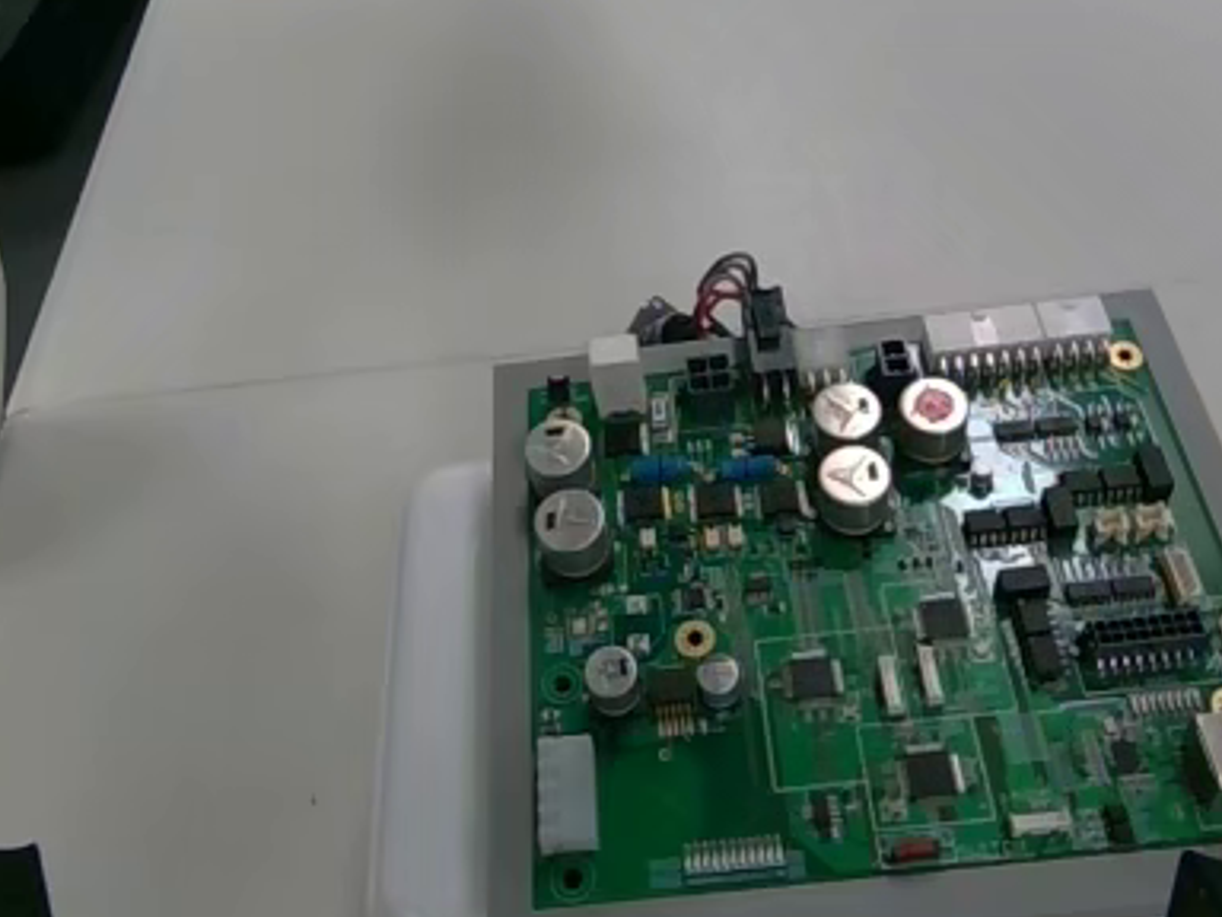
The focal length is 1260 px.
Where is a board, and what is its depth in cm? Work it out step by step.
Location: (988, 663)
Edge pixels: (888, 344), (935, 871)
Span in the image = √((935 − 888)² + (871 − 344)²) = 529 px
Physical span ≈ 13.4 cm
Distance = focal length × physical span ÷ span in the image = 1260 × 13.4 ÷ 529 = 31.9 cm
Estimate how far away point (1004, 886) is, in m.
0.26
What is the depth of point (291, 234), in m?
0.63
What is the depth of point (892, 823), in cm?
27.4
